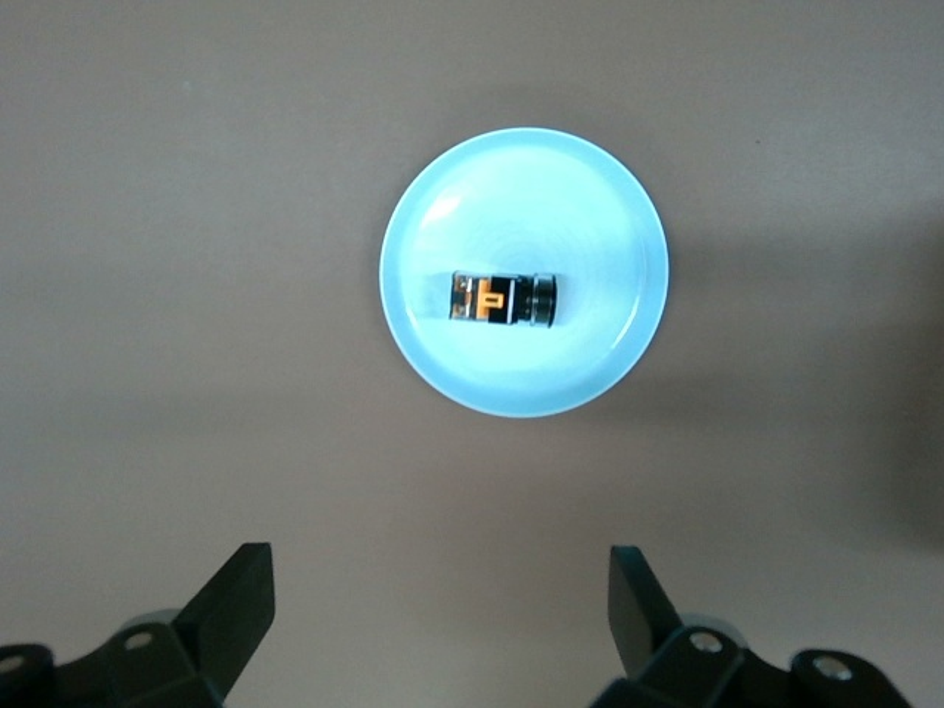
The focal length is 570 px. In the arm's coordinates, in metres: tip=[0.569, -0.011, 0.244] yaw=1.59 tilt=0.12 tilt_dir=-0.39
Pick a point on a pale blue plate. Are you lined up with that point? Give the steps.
Pale blue plate: at (519, 199)
Going straight down, the gripper lands at: (478, 380)
Error right in the image ≈ 0.029 m
Error up in the image ≈ 0.121 m
Image right, in the arm's axes = (cos(yaw), sin(yaw)) = (cos(1.59), sin(1.59)) = (-0.019, 1.000)
Image up, in the arm's axes = (-sin(yaw), cos(yaw)) = (-1.000, -0.019)
Move = error right × image right + error up × image up = 0.029 × (-0.019, 1.000) + 0.121 × (-1.000, -0.019) = (-0.122, 0.027) m
Target = tip + move = (0.569, -0.011) + (-0.122, 0.027) = (0.447, 0.016) m
Length of the move = √((-0.122)² + 0.027²) = 0.125 m
Lined up (within 0.02 m)? 0.125 ≥ 0.02, so no
